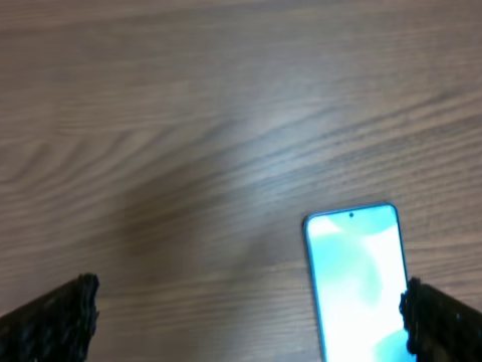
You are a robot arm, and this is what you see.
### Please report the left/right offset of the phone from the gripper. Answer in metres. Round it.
right by 0.08

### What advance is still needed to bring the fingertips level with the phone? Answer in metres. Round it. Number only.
0.14

